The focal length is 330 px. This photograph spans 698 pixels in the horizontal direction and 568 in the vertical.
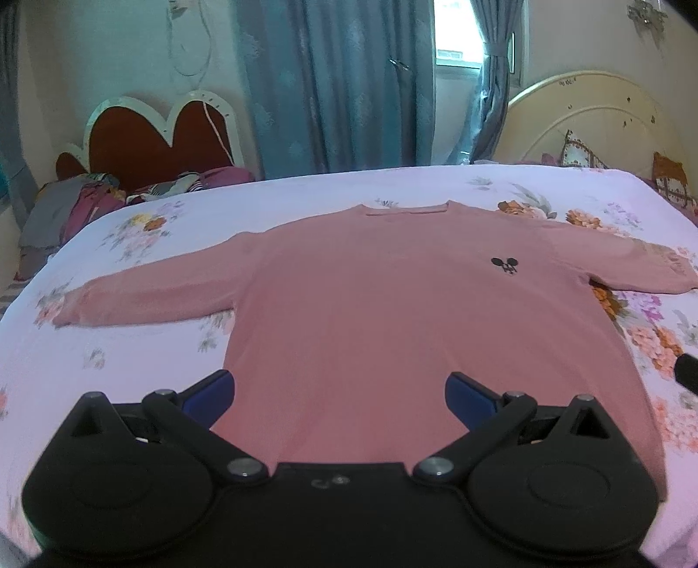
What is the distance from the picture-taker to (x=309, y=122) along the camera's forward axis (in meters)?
1.342

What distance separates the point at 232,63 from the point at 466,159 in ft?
4.022

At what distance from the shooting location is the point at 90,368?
1.137ft

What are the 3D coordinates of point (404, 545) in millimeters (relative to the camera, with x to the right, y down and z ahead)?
(10, 40, 41)

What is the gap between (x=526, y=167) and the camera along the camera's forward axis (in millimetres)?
695

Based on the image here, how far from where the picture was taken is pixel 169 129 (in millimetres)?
1361

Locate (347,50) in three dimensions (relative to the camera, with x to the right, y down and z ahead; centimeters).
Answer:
(2.4, -107.4, 111.6)

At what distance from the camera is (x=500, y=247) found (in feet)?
1.543

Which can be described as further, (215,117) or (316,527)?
(215,117)

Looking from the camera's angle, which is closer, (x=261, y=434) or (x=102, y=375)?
(x=261, y=434)

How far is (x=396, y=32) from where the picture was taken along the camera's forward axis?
103.7 cm

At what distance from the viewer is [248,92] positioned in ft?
4.141

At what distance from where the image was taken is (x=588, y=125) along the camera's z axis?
3.932 ft

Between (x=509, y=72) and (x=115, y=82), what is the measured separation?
2056mm

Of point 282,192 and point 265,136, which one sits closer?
point 282,192

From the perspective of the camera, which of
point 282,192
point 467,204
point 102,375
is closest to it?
point 102,375

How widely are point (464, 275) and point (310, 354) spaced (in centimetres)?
23.6

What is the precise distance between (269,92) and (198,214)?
95.9 cm

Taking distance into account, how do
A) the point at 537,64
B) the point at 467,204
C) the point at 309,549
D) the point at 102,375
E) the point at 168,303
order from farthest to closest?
1. the point at 537,64
2. the point at 467,204
3. the point at 168,303
4. the point at 102,375
5. the point at 309,549

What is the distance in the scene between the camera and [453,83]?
4.162ft

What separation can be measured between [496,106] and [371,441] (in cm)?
154.8

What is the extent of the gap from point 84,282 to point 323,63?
1.273 metres

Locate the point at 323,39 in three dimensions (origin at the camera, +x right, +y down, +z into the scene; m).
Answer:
(-0.078, -1.118, 1.082)
